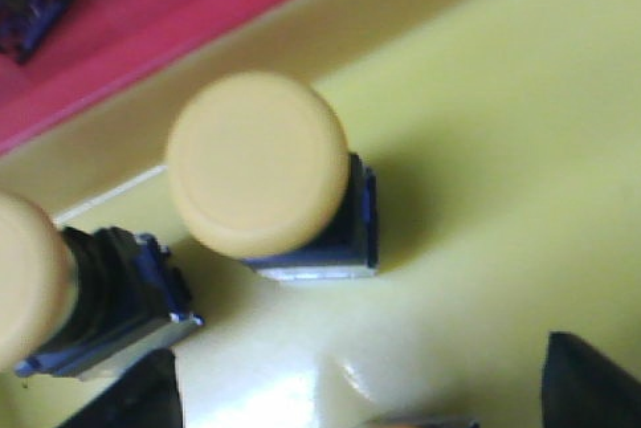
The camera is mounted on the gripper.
Depth estimate for the red tray seen at (139, 13), please.
A. 12cm
B. 6cm
C. 23cm
D. 3cm
C

Tell me the distance from the viewpoint to the yellow button seen at (257, 146).
A. 8cm
B. 13cm
B

Work out how far the yellow tray seen at (554, 84) is from the camera's viewpoint.
A. 12cm
B. 35cm
C. 21cm
D. 7cm
C

Wider than 2cm? I mean the yellow button seen at (257, 146).
A. No
B. Yes
B

